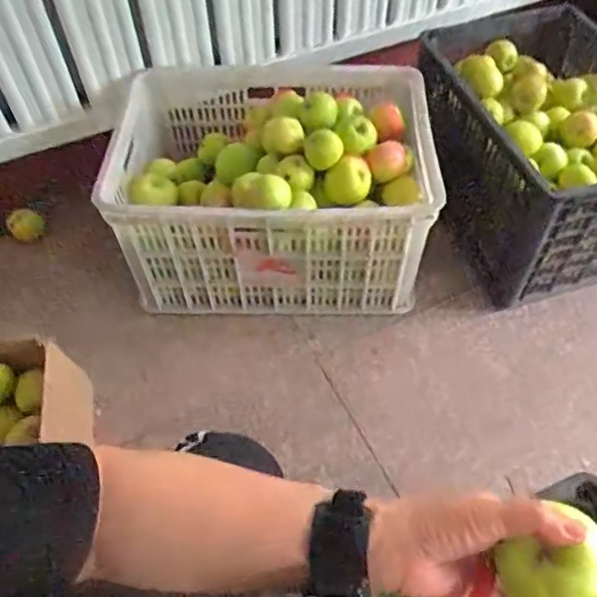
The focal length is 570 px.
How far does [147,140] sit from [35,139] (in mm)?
248

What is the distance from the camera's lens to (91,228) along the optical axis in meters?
1.287

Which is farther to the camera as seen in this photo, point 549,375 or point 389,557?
point 549,375

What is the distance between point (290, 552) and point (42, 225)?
107.6 centimetres

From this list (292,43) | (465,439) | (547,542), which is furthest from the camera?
(292,43)

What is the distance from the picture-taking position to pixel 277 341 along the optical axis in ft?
3.516

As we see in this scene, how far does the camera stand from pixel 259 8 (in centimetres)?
111.5

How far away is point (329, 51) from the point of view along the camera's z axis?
4.132ft

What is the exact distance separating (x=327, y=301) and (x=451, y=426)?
311 millimetres

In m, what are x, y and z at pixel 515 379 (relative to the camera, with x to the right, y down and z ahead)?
(0.373, 0.140, 0.975)

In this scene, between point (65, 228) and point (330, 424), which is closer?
point (330, 424)

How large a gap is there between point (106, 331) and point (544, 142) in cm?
90.8

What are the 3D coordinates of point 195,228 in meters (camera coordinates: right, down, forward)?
(-0.169, -0.115, 0.928)

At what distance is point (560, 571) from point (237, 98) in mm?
1128

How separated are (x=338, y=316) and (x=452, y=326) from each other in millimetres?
214

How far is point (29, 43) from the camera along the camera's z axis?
109.2 cm

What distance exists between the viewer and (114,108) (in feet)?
3.921

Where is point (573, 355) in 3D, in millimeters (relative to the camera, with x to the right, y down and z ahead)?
(494, 103, 1021)

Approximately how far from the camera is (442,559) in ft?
1.140

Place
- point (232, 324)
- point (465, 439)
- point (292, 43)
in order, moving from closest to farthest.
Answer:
point (465, 439) → point (232, 324) → point (292, 43)

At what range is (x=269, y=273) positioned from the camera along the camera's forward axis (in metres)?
1.005

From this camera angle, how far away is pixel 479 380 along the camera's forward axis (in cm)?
96.5

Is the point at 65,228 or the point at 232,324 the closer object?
the point at 232,324
